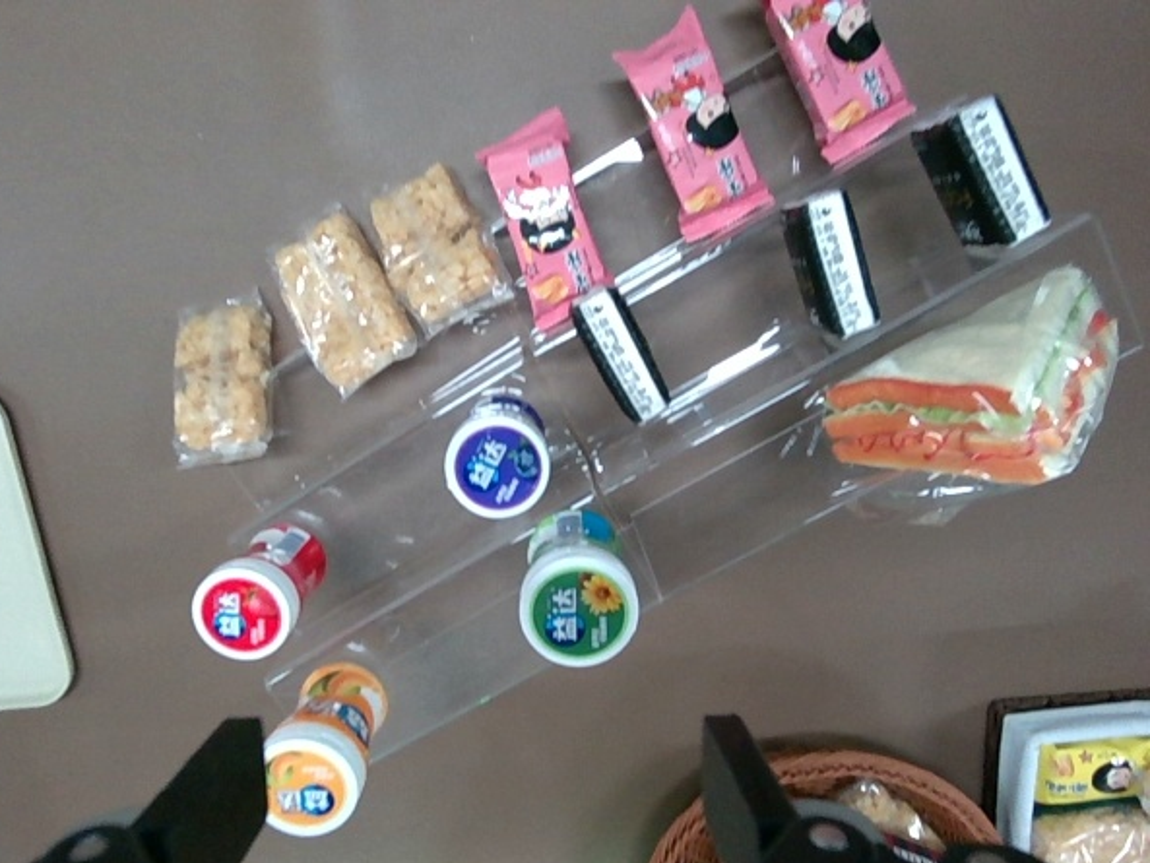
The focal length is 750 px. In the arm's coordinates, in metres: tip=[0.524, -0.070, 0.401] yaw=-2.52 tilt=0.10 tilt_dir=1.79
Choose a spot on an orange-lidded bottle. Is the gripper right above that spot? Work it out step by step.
Orange-lidded bottle: pixel (320, 759)
Going straight down, the gripper lands at: (538, 468)
Error right in the image ≈ -0.105 m
Error up in the image ≈ -0.129 m
Image right, in the arm's axes = (cos(yaw), sin(yaw)) = (cos(-2.52), sin(-2.52)) = (-0.813, -0.582)
Image up, in the arm's axes = (-sin(yaw), cos(yaw)) = (0.582, -0.813)
Move = error right × image right + error up × image up = -0.105 × (-0.813, -0.582) + (-0.129) × (0.582, -0.813) = (0.010, 0.166) m
Target = tip + move = (0.524, -0.070) + (0.010, 0.166) = (0.534, 0.096) m
Length of the move = √(0.010² + 0.166²) = 0.166 m
Lined up (within 0.02 m)? 0.166 ≥ 0.02, so no
